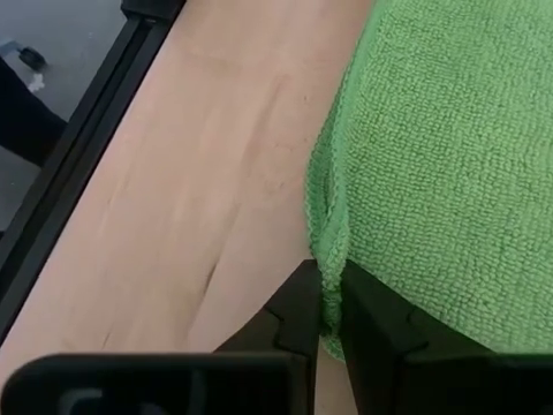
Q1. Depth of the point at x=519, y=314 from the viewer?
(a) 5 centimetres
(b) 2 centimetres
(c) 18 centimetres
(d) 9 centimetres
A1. (d)

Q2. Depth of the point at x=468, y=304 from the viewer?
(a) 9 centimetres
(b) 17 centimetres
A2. (a)

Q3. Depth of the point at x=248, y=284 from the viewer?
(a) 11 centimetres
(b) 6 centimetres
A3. (a)

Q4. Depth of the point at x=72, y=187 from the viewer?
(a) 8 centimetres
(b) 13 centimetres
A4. (b)

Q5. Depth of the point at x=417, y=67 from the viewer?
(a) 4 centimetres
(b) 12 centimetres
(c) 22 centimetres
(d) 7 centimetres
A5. (b)

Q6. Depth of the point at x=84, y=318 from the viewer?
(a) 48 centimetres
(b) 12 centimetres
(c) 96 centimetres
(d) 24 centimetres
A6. (b)

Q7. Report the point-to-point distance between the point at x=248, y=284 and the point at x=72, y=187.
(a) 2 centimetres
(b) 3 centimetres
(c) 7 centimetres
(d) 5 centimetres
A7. (c)

